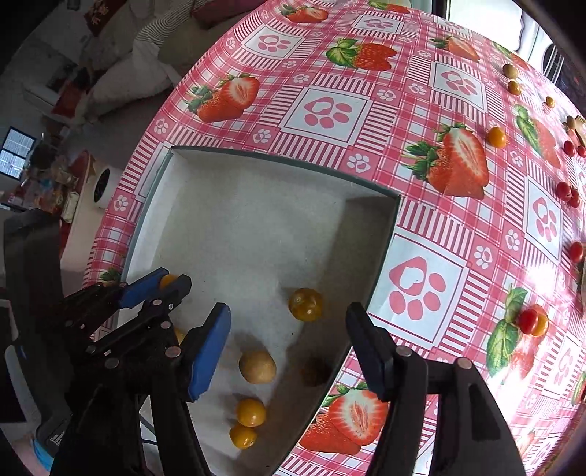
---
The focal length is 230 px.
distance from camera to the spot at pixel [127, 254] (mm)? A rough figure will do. Close to 181 millimeters.
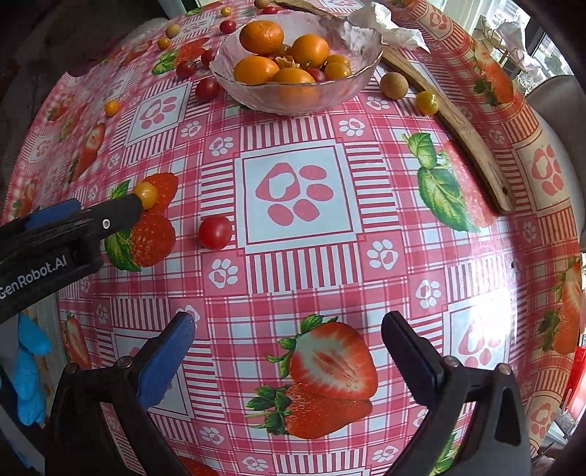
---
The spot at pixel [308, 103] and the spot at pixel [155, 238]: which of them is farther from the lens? It would be the spot at pixel [155, 238].
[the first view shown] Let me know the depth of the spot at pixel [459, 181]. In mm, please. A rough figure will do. It's 142 millimeters away.
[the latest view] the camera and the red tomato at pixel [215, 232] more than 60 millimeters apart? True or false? True
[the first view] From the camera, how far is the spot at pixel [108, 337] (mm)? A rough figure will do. About 95 millimeters.
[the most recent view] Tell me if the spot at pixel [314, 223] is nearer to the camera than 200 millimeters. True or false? True
